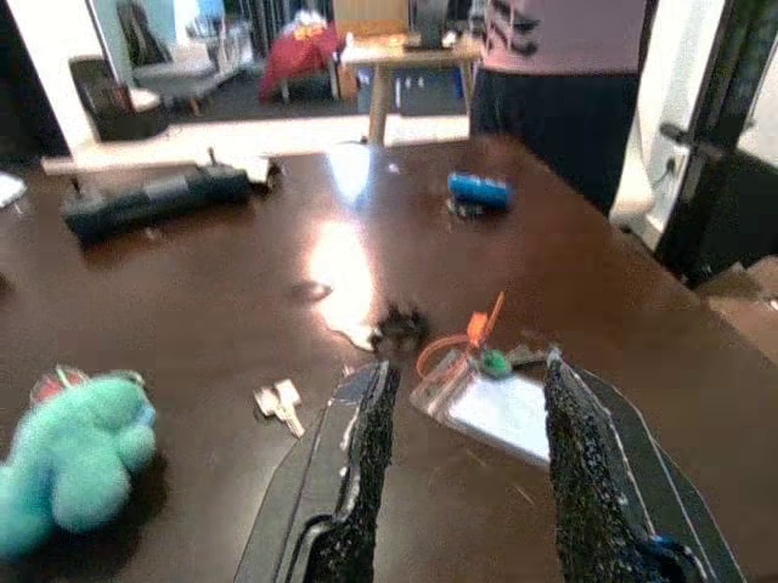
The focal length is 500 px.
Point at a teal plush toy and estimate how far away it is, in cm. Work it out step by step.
Location: (74, 456)
Opposite edges: (46, 398), (93, 528)
Size in the image = sqrt((93 - 46)^2 + (528 - 398)^2) = 138 px
Real size: about 7.1 cm
Depth = focal length * real size / size in the image = 500 * 7.1 / 138 = 25.7 cm
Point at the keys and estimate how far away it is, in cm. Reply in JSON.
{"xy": [278, 402], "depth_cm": 31.8}
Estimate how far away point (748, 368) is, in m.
0.336
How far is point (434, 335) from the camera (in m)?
0.371
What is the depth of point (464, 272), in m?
0.443
